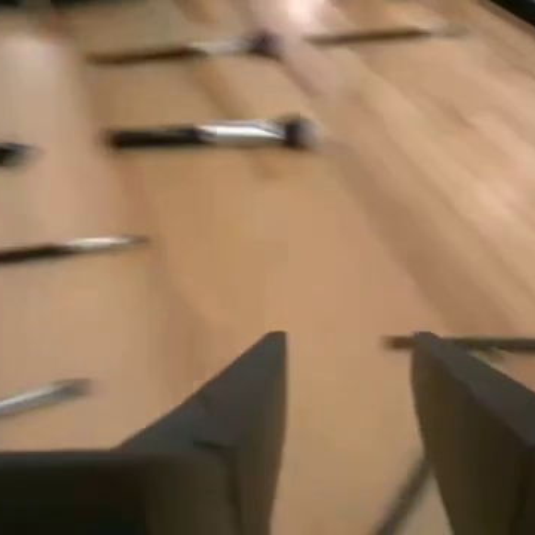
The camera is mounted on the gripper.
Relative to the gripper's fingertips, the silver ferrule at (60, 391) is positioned 118 millimeters left, 66 millimeters down and 79 millimeters forward.
